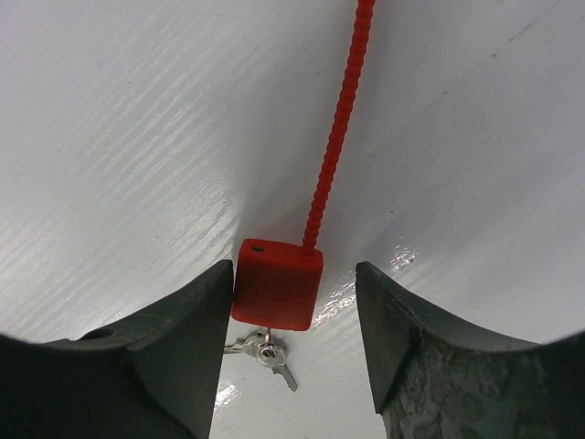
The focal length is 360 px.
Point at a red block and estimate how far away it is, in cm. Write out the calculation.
Pixel: (277, 273)
Edge pixels: (269, 327), (283, 243)
Size in pixels = √((283 - 269)² + (327 - 243)²) = 85 px
True size ≈ 3.4 cm
Depth = focal length · true size / size in pixels = 360 · 3.4 / 85 = 14.4 cm
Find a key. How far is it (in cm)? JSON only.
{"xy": [272, 356], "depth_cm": 17.3}
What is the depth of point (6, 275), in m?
0.168
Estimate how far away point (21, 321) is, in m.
0.177
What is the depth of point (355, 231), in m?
0.148
